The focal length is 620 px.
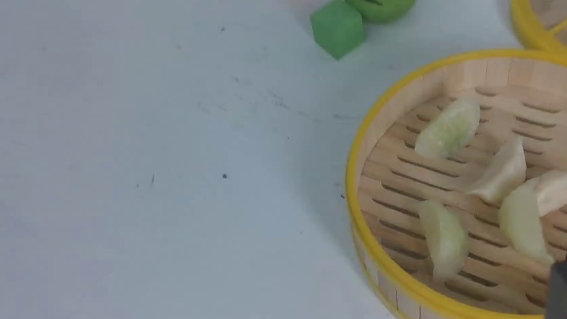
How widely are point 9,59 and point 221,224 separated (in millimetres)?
327

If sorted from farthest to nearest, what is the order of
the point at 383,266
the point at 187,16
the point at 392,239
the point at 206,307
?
the point at 187,16 > the point at 206,307 > the point at 392,239 > the point at 383,266

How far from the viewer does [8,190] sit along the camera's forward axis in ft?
1.855

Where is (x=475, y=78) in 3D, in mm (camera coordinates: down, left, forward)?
(-64, -151, 474)

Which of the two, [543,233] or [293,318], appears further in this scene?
[293,318]

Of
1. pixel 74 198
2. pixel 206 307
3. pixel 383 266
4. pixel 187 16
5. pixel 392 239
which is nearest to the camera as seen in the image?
pixel 383 266

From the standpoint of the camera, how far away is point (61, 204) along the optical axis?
1.785 feet

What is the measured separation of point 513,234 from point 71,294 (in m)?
0.330

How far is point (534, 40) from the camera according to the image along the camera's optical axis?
1.701 ft

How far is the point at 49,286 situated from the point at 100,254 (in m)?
0.043

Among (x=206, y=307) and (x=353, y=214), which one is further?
(x=206, y=307)

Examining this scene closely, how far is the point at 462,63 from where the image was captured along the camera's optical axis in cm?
46.5

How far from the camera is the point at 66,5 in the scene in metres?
0.706

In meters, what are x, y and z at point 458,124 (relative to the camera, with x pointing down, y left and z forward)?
(-0.027, -0.131, 0.451)

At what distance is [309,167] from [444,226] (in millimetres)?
148

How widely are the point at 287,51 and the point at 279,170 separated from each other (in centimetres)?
13.9

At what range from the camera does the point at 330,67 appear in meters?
0.575

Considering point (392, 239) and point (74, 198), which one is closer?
point (392, 239)

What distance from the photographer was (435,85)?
1.552 ft

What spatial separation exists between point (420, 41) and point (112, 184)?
0.305m

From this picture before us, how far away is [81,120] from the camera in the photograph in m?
0.598

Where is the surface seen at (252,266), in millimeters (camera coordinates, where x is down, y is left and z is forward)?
(81, 23, 472)

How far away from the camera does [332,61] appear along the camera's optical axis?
579 millimetres
